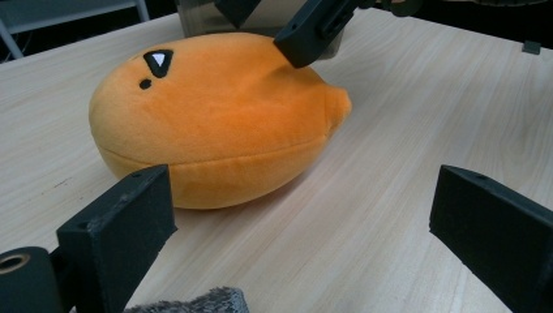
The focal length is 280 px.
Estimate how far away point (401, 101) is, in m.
0.310
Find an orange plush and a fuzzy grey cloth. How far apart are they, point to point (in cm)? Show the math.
Orange plush: pixel (206, 107), depth ≈ 13.9 cm
Fuzzy grey cloth: pixel (223, 300), depth ≈ 14.4 cm
Gap across the image ≈ 9.8 cm
Depth gap = 14.4 - 13.9 = 0.5 cm
Straight-line distance = sqrt(gap across the image^2 + depth gap^2) = sqrt(9.8^2 + 0.5^2) = 9.8 cm
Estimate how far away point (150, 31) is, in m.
0.431
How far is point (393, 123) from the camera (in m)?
0.280
